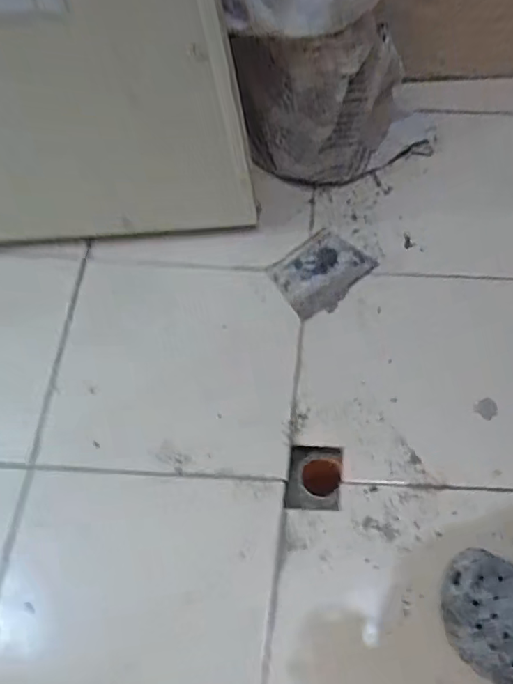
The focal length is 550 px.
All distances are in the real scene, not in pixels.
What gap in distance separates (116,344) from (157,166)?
251 mm

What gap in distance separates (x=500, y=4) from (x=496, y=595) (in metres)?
0.839

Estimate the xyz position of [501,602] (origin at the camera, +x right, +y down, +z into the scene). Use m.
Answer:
(0.243, 0.259, 0.479)

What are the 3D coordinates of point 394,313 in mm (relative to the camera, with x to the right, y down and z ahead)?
(186, -32, 741)

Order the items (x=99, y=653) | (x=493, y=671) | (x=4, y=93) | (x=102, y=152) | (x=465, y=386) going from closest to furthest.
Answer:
(x=493, y=671) → (x=99, y=653) → (x=465, y=386) → (x=4, y=93) → (x=102, y=152)

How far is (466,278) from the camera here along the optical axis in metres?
0.742

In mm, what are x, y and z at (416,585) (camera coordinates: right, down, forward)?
(173, 267, 545)

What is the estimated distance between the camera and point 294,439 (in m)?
0.668

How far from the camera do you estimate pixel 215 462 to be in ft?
2.202

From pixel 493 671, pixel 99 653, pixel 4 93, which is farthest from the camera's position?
pixel 4 93

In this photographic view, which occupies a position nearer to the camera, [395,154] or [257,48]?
[257,48]

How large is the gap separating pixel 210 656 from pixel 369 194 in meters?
0.640

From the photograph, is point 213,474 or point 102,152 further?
point 102,152

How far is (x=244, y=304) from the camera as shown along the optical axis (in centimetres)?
79.1

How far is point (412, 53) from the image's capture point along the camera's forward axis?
2.969 feet

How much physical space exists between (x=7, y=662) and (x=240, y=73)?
2.303 ft

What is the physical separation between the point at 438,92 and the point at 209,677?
877 mm

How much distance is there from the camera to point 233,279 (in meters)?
0.808

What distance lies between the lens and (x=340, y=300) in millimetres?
760

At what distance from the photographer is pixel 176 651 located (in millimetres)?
552

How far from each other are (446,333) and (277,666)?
0.454 meters

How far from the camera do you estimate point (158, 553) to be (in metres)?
0.615
